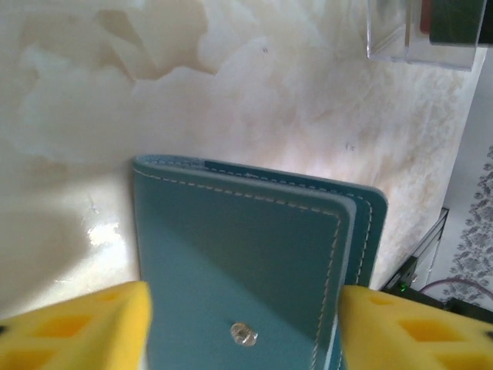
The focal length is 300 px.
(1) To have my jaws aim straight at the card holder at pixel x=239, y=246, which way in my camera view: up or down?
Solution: up
